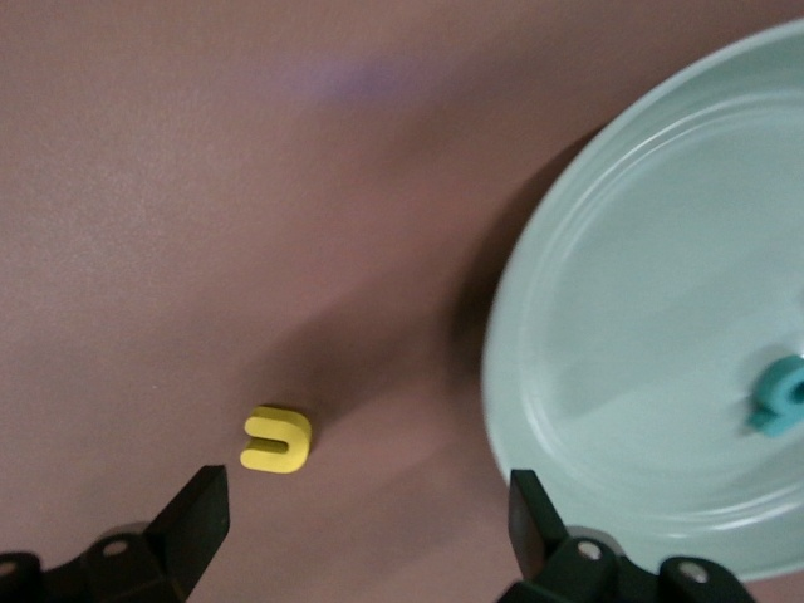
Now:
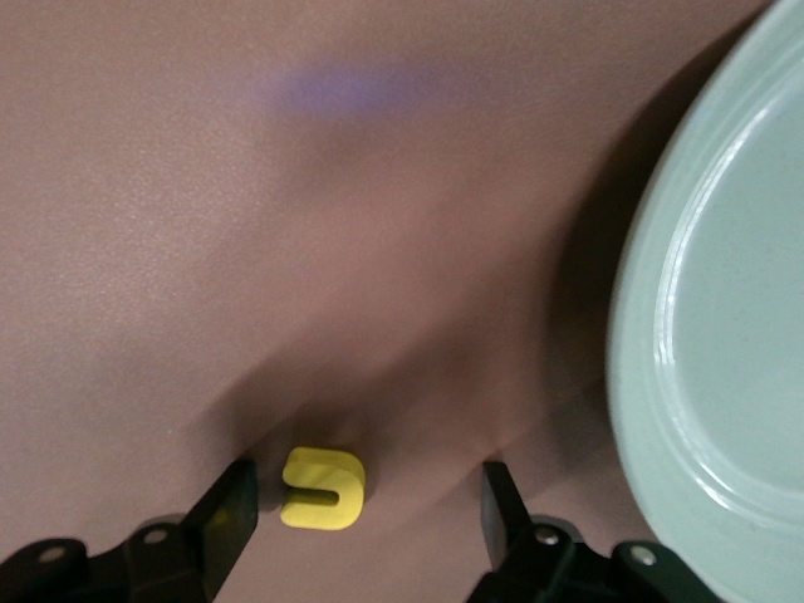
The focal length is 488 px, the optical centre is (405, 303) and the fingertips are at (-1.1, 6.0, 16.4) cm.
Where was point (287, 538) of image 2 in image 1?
[243, 477]
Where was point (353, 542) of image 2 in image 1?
[297, 483]
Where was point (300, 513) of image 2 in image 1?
[256, 457]
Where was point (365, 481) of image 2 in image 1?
[311, 435]
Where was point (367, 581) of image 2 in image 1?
[307, 516]
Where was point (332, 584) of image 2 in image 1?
[278, 518]
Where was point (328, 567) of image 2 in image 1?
[276, 504]
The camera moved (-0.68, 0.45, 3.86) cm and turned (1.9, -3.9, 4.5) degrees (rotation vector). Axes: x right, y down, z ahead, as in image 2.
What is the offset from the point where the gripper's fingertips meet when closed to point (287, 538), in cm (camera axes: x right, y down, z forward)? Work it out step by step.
Same point in image 1: (243, 477)
Lens distortion: small
With the camera's turn undone = (243, 477) rotated by (-1.9, 3.9, -4.5) degrees = (292, 503)
Shift in y = 503 - 538 = -35 px
Pixels from centre = 503 - 303 = 200 px
Depth = (focal length · move down - pixels from centre · move ahead) / shift = (488 · 0.45 - 200 · 3.86) / (-35) = (219.6 - 772) / (-35) = -552.4 / (-35) = 15.8 cm
Right of the camera = (x - centre x) · depth / focal length = (287 - 405) · 15.8 / 488 = -3.8 cm
Down from the camera = (y - centre y) · depth / focal length = (538 - 303) · 15.8 / 488 = 7.6 cm
Offset = (right, down, depth) - fingertips = (-3.8, 7.6, 15.8) - (-1.1, 6.0, 16.4) = (-2.7, 1.6, -0.6) cm
Is that point where the fingertips would close? maybe
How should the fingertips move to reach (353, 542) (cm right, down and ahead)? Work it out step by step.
Same point in image 1: (297, 483)
Lens distortion: small
With the camera's turn undone = (297, 483) rotated by (-1.9, 3.9, -4.5) degrees = (345, 506)
Shift in y = 506 - 542 = -36 px
Pixels from centre = 506 - 303 = 203 px
Depth = (focal length · move down - pixels from centre · move ahead) / shift = (488 · 0.45 - 203 · 3.86) / (-36) = (219.6 - 783.58) / (-36) = -563.98 / (-36) = 15.7 cm
Right of the camera = (x - centre x) · depth / focal length = (353 - 405) · 15.7 / 488 = -1.7 cm
Down from the camera = (y - centre y) · depth / focal length = (542 - 303) · 15.7 / 488 = 7.7 cm
Offset = (right, down, depth) - fingertips = (-1.7, 7.7, 15.7) - (-1.1, 6.0, 16.4) = (-0.6, 1.7, -0.7) cm
Is that point where the fingertips would close? maybe
